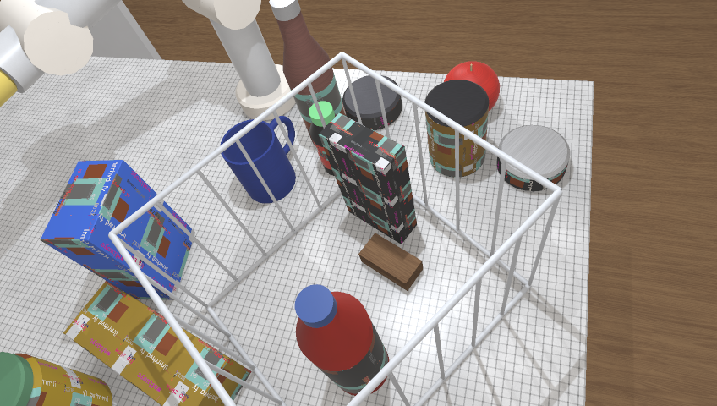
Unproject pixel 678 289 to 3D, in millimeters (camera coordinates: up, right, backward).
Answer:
(-224, 828, -1233)

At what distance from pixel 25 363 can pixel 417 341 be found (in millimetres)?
386

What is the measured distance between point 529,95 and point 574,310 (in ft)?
1.039

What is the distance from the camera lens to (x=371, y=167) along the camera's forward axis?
0.473 m

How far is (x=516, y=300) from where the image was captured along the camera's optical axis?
0.526 metres

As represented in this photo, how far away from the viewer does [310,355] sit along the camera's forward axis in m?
0.394

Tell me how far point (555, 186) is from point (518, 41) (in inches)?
63.15

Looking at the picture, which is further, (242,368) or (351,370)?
(242,368)

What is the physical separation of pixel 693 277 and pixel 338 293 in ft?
4.017

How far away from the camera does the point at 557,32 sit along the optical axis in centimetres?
178.1

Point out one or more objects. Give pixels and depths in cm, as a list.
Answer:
- box (371,176): 48.9 cm
- can (535,155): 58.5 cm

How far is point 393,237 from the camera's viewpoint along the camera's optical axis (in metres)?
0.591

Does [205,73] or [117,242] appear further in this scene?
[205,73]

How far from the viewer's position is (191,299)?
0.607m

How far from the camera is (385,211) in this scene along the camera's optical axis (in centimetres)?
54.2

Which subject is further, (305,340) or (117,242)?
(117,242)

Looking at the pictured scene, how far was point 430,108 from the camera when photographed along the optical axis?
17.12 inches

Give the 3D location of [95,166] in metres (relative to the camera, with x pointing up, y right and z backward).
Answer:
(0.040, -0.286, -0.519)
